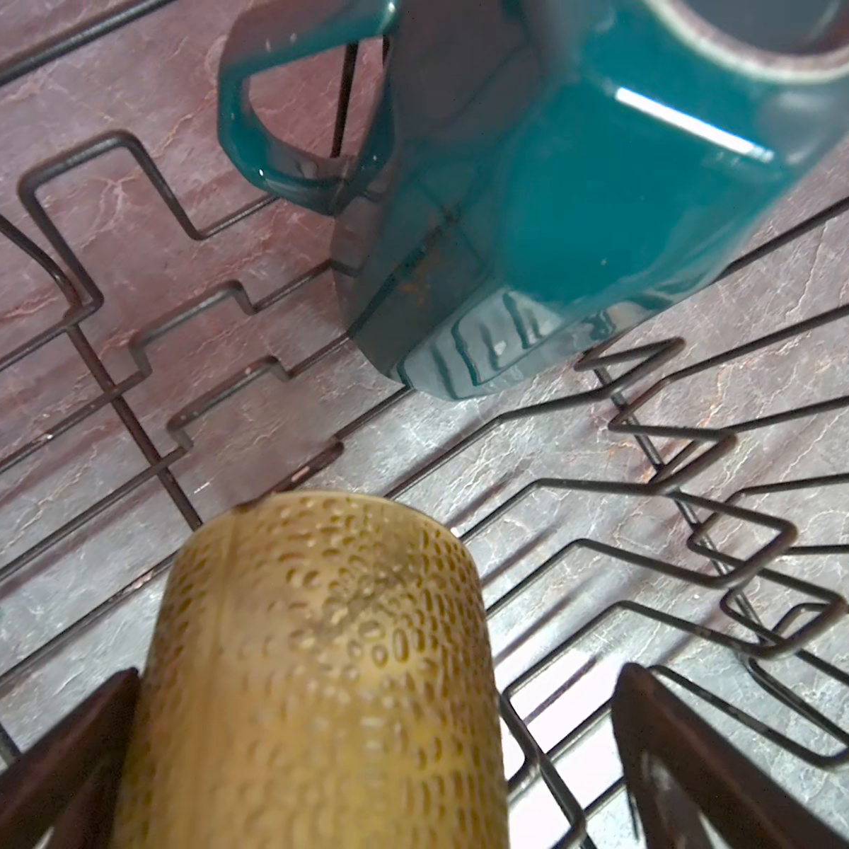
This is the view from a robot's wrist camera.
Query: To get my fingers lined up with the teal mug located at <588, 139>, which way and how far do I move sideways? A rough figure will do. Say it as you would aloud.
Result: Three centimetres to the right.
